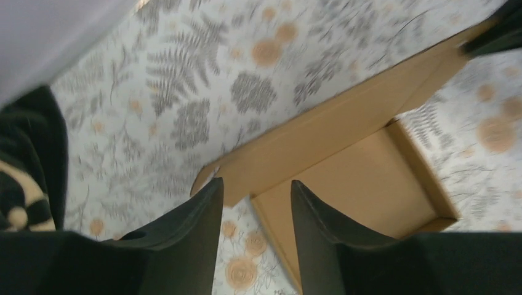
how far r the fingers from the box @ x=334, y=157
Around 211 millimeters
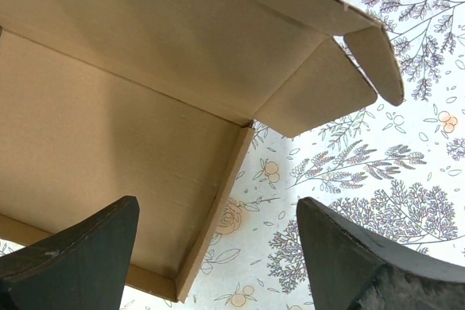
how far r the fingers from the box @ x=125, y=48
Around 104 millimeters
